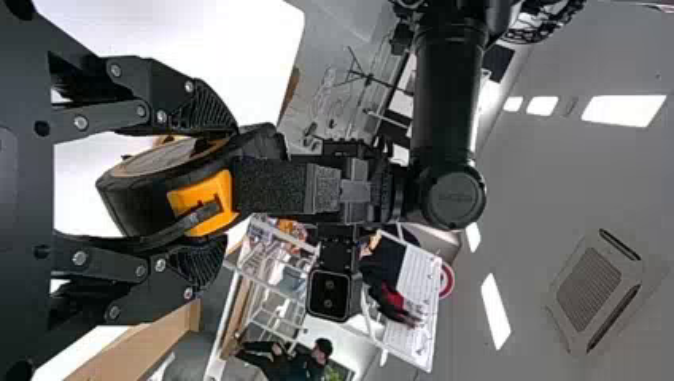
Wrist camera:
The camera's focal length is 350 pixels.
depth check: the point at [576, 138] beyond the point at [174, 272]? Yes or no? Yes.
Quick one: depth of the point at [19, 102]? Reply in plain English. It's about 8 centimeters away.
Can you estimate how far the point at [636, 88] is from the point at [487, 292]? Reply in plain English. approx 277 centimeters
